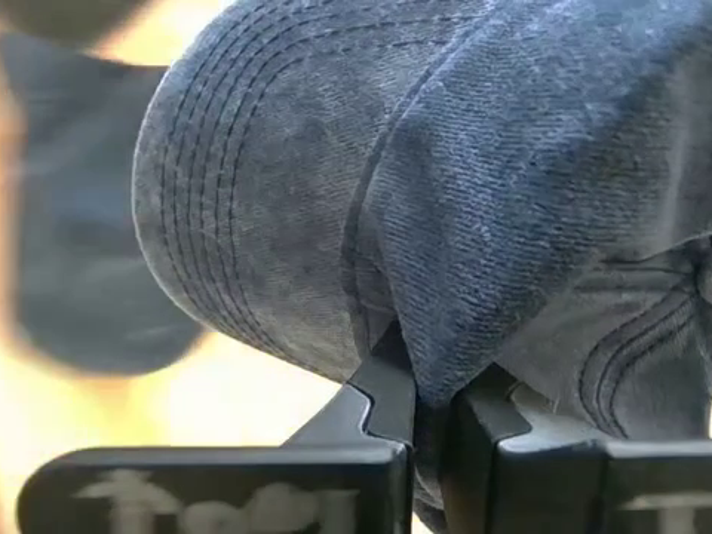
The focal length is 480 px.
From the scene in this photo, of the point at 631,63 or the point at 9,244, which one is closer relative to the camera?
the point at 631,63

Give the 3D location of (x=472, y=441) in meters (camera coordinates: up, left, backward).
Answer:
(-0.025, -0.017, -0.068)

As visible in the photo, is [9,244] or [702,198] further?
[9,244]

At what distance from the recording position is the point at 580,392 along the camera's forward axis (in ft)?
0.32

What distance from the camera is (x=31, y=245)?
324 millimetres

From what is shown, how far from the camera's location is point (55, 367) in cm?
32.4

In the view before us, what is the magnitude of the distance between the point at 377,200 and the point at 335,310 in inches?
1.11

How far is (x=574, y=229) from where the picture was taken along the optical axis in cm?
7.4

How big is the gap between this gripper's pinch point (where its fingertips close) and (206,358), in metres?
0.25

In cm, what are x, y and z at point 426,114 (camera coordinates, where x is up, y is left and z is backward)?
(2.7, -1.3, -8.5)

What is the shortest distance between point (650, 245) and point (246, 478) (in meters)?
0.08

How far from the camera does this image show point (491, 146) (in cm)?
7.8

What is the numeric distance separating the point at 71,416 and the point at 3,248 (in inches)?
4.65

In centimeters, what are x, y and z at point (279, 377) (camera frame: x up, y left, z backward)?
(-7.4, 5.1, -32.7)

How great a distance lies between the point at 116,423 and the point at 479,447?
32.3cm

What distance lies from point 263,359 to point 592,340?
0.26m

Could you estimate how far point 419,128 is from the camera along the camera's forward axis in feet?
0.28

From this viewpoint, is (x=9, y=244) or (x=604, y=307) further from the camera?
(x=9, y=244)

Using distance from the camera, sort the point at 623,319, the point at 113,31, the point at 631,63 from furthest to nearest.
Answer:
the point at 113,31
the point at 623,319
the point at 631,63

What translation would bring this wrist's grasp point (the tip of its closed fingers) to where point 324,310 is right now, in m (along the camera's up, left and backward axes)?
(0.009, 0.024, 0.000)

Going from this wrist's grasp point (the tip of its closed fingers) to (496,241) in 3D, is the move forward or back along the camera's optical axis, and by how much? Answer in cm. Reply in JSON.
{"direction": "back", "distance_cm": 3.3}

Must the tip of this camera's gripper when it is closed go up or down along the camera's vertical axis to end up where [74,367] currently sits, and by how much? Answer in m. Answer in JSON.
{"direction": "down", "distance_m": 0.047}

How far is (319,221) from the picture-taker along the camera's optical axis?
0.10 metres

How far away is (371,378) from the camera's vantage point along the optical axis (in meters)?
0.07

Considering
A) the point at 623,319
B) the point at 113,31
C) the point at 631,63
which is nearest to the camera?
the point at 631,63

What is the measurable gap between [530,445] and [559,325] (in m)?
0.04

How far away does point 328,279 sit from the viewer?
0.10 meters
